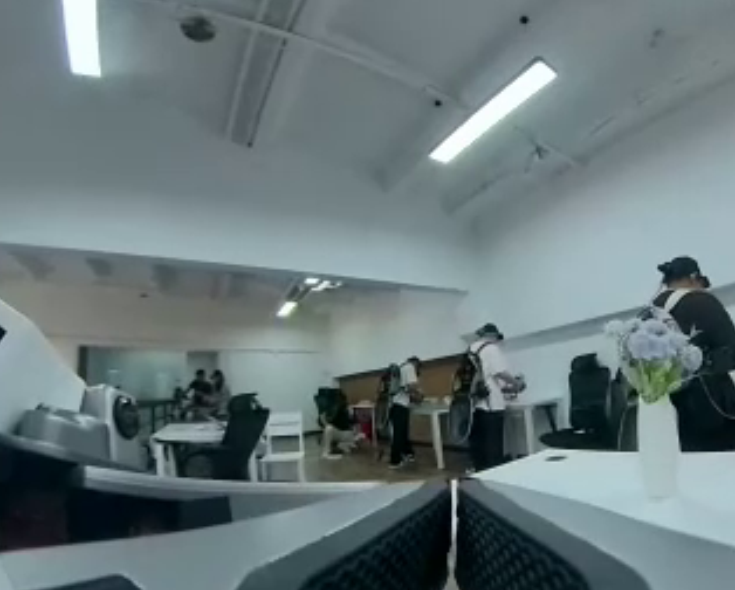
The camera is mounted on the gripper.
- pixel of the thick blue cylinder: not in the image
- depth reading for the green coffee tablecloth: not visible
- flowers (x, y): x=654, y=354
